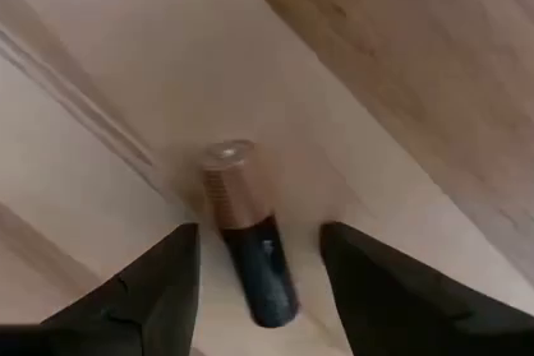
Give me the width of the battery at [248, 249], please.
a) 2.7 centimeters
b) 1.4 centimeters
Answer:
b
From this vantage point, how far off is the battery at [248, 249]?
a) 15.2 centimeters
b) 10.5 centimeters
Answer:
b
